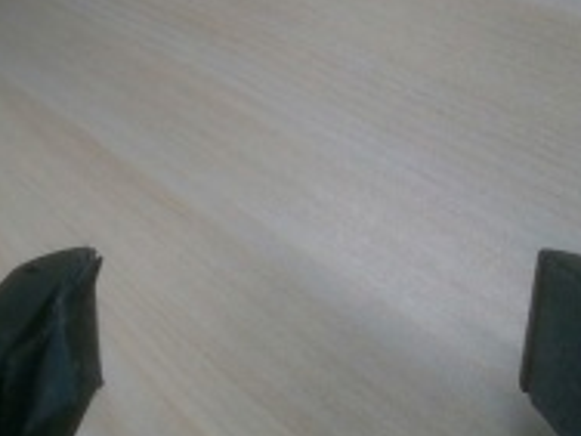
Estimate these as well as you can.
- the spot at (350,44) depth: 17 centimeters
- greater camera distance (the spot at (452,366), the spot at (539,47)): the spot at (539,47)
- estimated depth of the spot at (511,227): 14 centimeters
